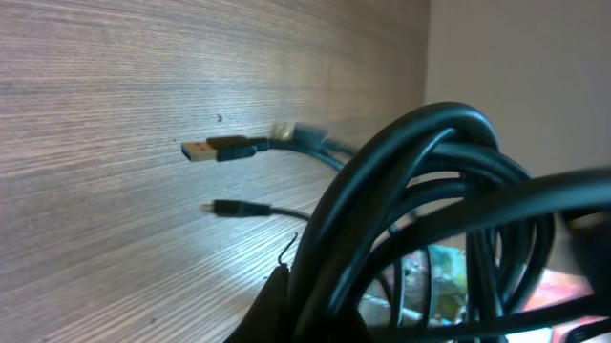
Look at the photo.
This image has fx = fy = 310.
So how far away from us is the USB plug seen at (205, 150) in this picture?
Approximately 12.7 inches.
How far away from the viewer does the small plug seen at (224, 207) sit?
Approximately 13.9 inches.
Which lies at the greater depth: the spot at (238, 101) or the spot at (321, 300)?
The spot at (238, 101).
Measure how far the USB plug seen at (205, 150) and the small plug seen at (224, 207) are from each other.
Approximately 2.8 inches.
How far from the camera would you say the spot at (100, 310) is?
Approximately 10.3 inches.
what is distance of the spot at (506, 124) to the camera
Approximately 29.4 inches.
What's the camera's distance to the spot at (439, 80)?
Approximately 32.0 inches.
